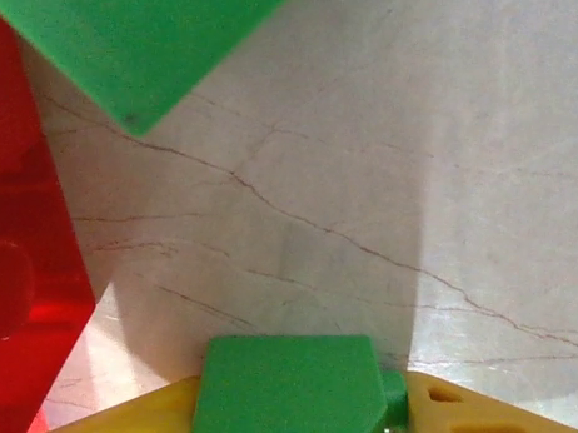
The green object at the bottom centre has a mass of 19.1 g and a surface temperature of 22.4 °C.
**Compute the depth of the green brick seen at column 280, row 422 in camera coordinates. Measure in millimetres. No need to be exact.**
67

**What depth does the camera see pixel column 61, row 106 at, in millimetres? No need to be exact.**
67

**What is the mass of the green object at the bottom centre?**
The green object at the bottom centre has a mass of 19.1 g.

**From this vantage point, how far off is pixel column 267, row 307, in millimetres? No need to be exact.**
83

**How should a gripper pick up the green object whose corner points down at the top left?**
Line the jaws up with two opposite flat sides and close them gently before lifting.

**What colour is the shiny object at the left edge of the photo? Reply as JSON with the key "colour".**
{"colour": "red"}

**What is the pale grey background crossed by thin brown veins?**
A marble-look surface

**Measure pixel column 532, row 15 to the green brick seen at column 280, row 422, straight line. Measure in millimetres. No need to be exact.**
62

